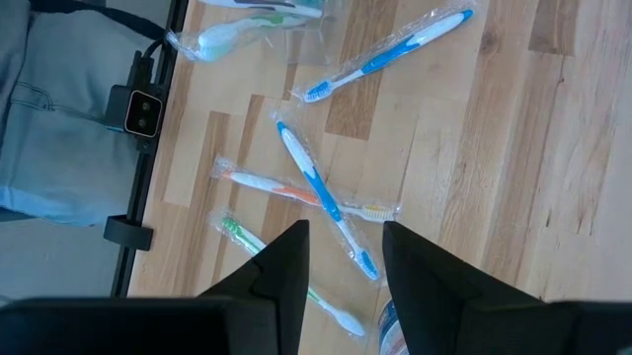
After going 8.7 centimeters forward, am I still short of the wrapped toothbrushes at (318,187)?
Yes.

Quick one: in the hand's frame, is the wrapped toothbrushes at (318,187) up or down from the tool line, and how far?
Down: 6.6 centimeters.

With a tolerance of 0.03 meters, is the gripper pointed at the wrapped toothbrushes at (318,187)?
No.

